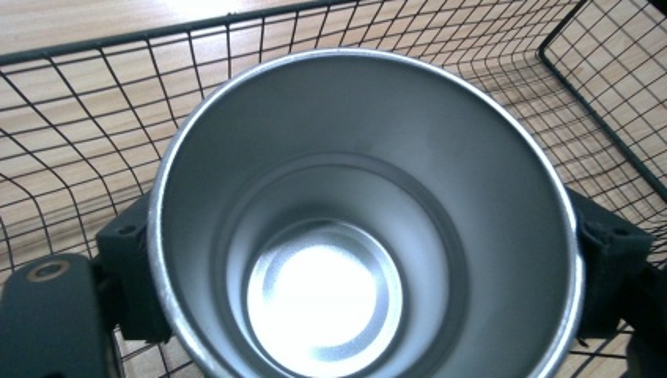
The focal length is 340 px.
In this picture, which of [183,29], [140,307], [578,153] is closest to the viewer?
[140,307]

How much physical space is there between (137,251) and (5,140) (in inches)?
6.20

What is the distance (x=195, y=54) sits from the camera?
204mm

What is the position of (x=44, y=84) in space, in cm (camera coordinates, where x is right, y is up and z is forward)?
(-15.1, 5.5, 17.7)

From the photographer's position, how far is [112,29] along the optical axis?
0.20m

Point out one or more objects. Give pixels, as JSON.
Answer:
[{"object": "shiny metal cup", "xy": [362, 237]}]

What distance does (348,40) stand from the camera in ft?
0.76

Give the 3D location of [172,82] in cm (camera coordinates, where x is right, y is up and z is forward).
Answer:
(-9.2, 6.0, 19.3)

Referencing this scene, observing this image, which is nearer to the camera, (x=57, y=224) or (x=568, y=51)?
(x=57, y=224)

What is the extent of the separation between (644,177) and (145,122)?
310 mm

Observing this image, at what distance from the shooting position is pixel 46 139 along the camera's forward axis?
0.542 feet

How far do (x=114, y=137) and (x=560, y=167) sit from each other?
0.26 m

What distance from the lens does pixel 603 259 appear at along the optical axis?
0.06 metres

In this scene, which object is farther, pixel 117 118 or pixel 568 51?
pixel 568 51

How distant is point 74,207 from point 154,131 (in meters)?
0.05

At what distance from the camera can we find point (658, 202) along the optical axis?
219 millimetres

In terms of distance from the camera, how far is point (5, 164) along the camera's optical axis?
156 millimetres

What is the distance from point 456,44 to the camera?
0.813ft
